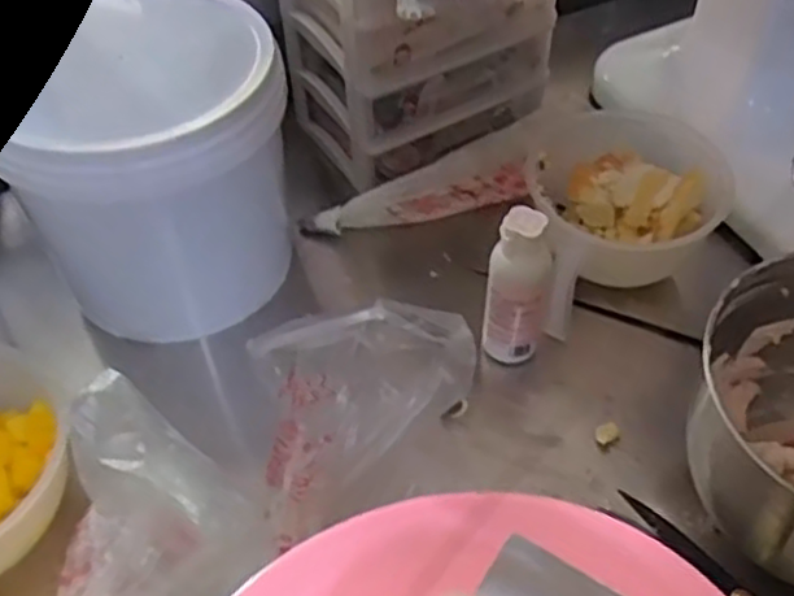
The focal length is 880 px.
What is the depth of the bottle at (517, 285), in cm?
62.8
